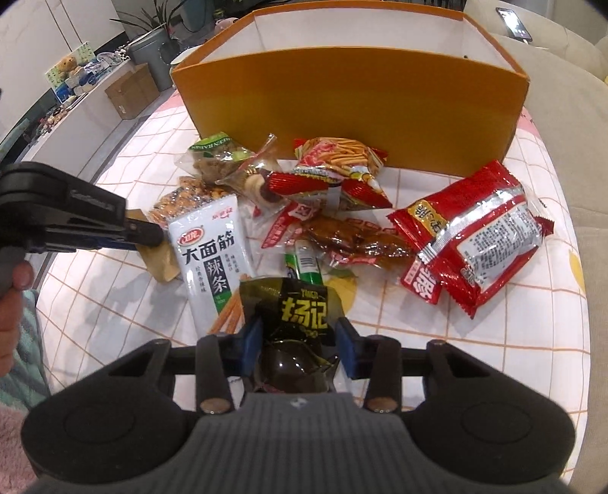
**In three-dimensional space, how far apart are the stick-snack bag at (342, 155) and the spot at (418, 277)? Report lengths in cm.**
~9.7 centimetres

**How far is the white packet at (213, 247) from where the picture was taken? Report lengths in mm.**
~212 millimetres

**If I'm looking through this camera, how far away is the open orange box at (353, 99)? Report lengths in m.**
~0.194 metres

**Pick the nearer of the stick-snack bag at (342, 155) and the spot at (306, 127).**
the stick-snack bag at (342, 155)

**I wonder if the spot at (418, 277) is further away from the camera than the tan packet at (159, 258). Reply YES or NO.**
NO

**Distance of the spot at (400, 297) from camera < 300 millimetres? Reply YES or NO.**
YES

